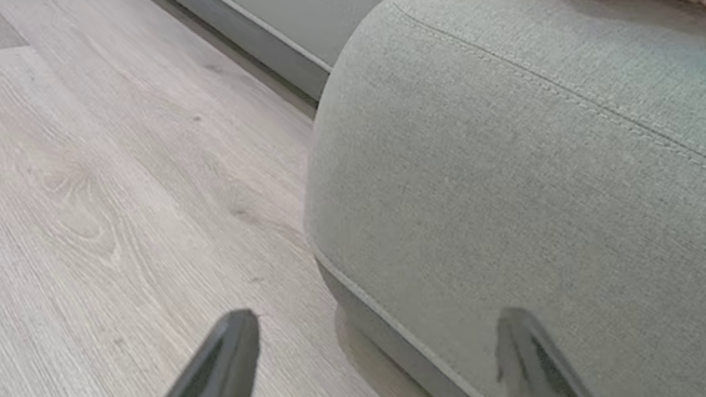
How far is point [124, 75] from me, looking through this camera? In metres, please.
1.051
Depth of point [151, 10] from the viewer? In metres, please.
1.299
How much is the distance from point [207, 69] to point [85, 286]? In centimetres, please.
56.3
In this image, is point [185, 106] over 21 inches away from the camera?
Yep.
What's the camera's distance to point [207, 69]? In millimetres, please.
1109
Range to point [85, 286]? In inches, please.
25.4
